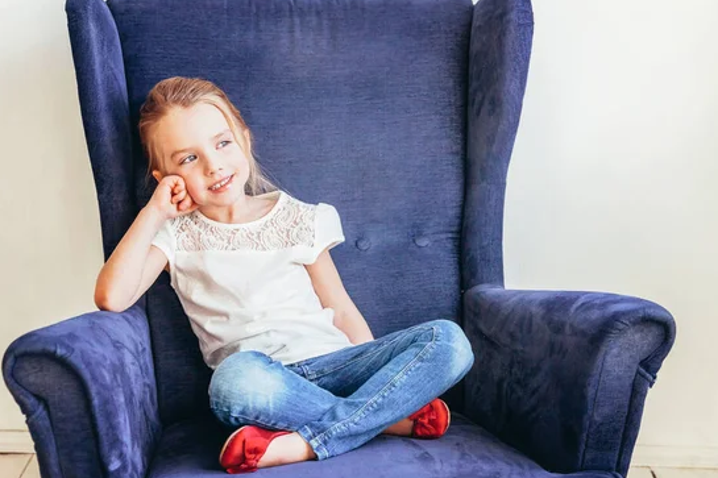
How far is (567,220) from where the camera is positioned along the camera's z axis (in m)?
2.03

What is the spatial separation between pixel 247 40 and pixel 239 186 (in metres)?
0.34

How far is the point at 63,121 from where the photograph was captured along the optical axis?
1.98 meters

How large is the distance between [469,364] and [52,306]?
1.12 metres

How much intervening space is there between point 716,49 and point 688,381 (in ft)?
2.60

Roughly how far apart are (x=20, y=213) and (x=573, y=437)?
1390 mm

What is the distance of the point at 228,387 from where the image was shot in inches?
54.0

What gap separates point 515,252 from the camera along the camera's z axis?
80.8 inches

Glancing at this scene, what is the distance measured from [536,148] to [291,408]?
0.95 metres

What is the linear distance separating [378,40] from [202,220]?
528 millimetres

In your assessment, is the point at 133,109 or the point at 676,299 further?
the point at 676,299

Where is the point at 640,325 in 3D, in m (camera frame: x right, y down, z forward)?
(0.43, 0.13, 1.31)

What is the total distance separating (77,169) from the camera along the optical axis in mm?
1998

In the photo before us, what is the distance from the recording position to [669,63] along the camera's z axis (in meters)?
1.94

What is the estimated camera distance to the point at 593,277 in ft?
6.76

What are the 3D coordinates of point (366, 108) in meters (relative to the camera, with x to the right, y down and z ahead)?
(0.02, -0.27, 1.75)

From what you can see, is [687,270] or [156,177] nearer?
[156,177]

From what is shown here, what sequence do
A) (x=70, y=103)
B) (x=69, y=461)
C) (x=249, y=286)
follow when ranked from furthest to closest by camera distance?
(x=70, y=103) → (x=249, y=286) → (x=69, y=461)

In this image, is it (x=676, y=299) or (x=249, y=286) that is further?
(x=676, y=299)

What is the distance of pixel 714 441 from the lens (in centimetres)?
211

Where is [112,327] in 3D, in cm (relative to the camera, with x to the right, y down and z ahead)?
(-41, 15, 140)

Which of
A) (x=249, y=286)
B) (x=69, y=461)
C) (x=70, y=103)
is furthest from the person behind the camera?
(x=70, y=103)

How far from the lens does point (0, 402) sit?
7.02 ft
